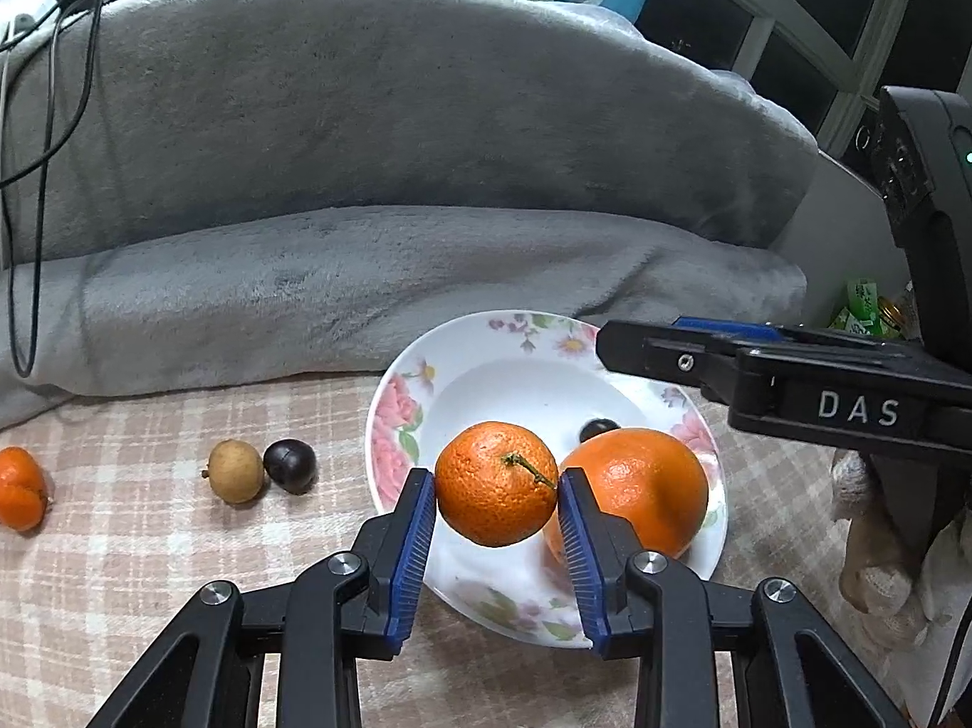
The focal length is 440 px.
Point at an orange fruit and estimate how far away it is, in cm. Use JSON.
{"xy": [495, 478], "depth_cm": 11.1}
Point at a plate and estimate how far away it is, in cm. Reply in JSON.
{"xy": [527, 368], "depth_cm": 24.5}
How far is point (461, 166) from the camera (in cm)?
22.5
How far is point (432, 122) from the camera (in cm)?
19.8
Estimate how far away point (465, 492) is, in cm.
11.1
